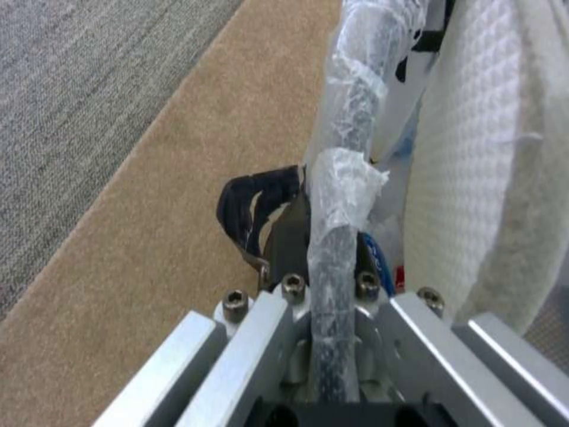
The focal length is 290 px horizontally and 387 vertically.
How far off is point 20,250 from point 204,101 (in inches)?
11.72

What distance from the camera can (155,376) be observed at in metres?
0.067

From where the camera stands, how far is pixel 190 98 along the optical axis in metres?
0.489

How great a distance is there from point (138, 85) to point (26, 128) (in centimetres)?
15.9

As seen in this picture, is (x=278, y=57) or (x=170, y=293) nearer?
(x=170, y=293)

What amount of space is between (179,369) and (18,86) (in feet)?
1.770

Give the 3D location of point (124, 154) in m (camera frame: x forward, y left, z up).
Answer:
(0.435, 0.241, 0.069)

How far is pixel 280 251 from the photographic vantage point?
11.4 cm

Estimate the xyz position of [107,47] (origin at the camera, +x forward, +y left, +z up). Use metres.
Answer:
(0.486, 0.300, 0.213)

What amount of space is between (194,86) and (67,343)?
0.339 meters

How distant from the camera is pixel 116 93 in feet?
1.519

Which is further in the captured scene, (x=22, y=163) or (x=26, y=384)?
(x=22, y=163)

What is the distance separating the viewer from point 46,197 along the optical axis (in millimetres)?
386

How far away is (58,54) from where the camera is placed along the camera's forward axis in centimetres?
45.8

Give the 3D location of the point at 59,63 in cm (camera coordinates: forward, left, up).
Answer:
(45.3, 35.6, 18.1)

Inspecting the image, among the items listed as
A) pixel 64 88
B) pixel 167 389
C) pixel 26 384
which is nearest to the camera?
pixel 167 389

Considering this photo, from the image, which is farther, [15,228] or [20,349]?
[15,228]

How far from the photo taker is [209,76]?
0.517m

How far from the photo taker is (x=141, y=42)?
509 mm

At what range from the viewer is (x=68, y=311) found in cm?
34.5

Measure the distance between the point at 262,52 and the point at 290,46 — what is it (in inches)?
2.59

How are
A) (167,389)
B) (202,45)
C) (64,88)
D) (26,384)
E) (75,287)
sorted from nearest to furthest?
(167,389) → (26,384) → (75,287) → (64,88) → (202,45)

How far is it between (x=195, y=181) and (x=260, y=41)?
0.908 ft
